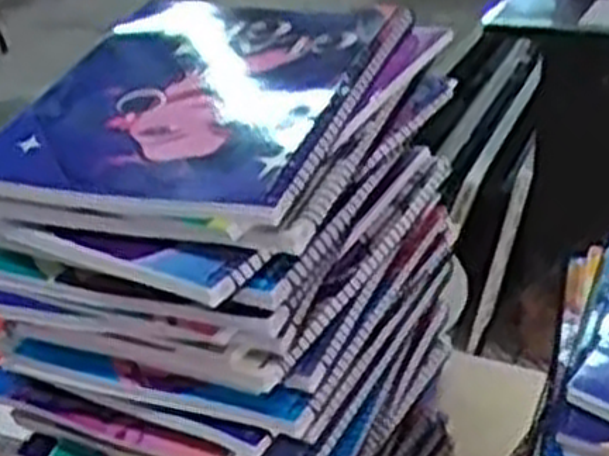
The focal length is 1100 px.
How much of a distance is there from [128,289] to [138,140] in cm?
7.1

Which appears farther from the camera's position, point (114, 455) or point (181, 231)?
point (114, 455)

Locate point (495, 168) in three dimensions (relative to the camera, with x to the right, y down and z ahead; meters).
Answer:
(0.489, -0.153, 2.856)

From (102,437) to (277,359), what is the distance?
0.12 meters

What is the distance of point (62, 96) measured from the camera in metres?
0.51

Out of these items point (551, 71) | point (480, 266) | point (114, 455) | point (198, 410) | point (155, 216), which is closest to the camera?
point (155, 216)

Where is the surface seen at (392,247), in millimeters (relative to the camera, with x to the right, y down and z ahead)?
(42, 9, 533)

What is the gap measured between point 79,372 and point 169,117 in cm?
12.3

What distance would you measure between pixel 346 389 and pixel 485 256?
242.1 centimetres

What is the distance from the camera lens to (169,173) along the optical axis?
449 millimetres

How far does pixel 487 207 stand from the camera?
2850 mm

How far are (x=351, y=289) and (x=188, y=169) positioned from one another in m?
0.10

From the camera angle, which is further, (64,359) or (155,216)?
(64,359)

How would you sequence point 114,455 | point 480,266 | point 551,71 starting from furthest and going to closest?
point 480,266
point 551,71
point 114,455

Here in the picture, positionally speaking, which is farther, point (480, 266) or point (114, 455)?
point (480, 266)

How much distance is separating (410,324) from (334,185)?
16.2 centimetres

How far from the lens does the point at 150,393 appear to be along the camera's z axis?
478 millimetres

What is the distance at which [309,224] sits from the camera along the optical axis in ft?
1.41

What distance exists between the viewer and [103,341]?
1.564ft

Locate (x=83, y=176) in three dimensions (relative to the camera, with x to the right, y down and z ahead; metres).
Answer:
(-0.090, -0.021, 0.445)

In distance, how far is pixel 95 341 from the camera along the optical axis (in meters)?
0.48

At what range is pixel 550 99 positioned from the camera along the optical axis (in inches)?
93.44

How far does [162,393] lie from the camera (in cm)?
47.4
